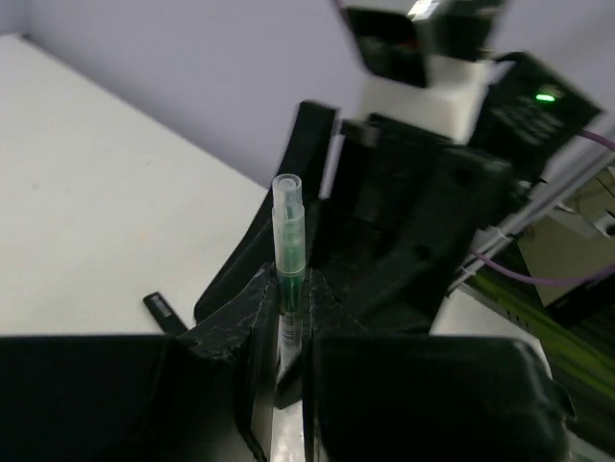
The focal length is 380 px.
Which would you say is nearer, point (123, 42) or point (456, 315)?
point (123, 42)

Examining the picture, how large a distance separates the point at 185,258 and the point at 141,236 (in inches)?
2.71

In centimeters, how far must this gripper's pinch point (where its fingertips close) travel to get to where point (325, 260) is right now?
6.8

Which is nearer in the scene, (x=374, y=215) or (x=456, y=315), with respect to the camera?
(x=374, y=215)

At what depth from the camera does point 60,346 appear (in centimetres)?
3.4

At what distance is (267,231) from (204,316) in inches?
1.93

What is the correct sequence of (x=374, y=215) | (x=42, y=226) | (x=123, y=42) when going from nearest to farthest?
(x=374, y=215) < (x=42, y=226) < (x=123, y=42)

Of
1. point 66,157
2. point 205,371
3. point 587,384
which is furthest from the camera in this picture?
point 587,384

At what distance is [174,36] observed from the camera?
0.682 m

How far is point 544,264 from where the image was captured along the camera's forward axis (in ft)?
9.978

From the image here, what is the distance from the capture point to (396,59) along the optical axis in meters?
0.166

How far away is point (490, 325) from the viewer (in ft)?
2.785

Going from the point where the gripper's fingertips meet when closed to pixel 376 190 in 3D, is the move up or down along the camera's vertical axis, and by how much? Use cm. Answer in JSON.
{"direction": "up", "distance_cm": 3.9}

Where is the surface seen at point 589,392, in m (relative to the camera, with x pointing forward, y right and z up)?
(2.384, 1.802, -1.005)

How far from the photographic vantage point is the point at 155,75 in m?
0.730

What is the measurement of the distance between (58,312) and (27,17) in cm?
64.6

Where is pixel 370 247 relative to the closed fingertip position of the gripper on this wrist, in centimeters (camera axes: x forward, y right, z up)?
(4.7, 3.9, 1.0)

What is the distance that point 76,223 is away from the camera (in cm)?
49.7

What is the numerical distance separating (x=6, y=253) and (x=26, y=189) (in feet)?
0.365

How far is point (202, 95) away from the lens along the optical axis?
73.2 cm

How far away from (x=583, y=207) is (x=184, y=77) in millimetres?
840

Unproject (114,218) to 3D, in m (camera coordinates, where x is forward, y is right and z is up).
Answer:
(0.535, -0.275, 0.024)

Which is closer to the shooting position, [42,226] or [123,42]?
[42,226]

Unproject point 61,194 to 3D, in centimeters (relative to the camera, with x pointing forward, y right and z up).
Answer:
(51.7, -34.1, 5.5)

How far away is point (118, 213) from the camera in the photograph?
54.4 cm

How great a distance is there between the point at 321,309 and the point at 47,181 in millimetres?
567

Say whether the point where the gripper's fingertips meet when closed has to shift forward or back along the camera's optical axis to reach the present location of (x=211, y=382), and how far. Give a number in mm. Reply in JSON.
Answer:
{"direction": "back", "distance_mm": 100}
